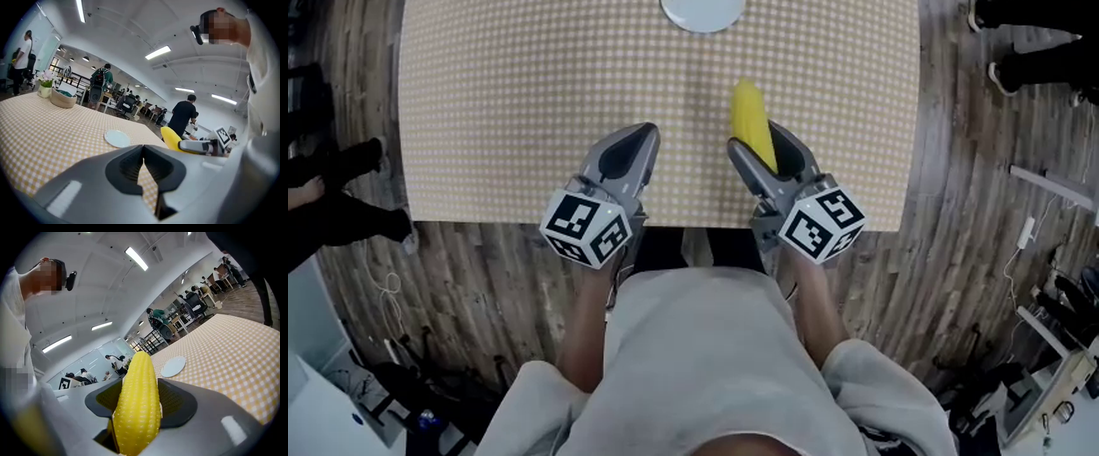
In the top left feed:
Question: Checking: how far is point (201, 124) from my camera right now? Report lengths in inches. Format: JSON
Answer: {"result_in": 124.3}

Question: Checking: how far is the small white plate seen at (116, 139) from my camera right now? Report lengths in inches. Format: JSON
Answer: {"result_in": 13.2}

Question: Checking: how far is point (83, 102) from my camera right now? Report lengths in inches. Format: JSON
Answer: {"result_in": 86.5}

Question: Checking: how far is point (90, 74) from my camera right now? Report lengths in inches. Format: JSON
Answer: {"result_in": 176.8}

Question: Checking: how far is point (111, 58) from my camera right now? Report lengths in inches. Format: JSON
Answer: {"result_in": 101.8}

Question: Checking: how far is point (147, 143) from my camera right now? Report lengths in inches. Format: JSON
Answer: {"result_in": 18.2}

